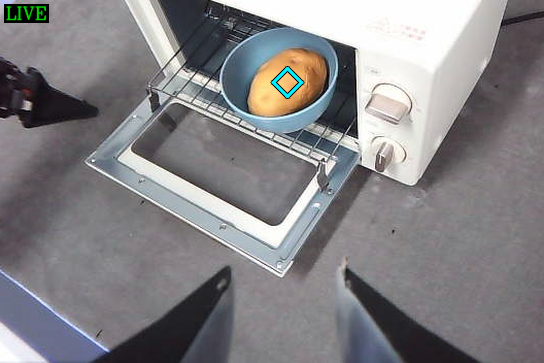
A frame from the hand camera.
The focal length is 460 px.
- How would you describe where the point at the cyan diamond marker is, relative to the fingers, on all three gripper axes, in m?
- right by 0.003 metres, then up by 0.006 metres, then forward by 0.340 metres
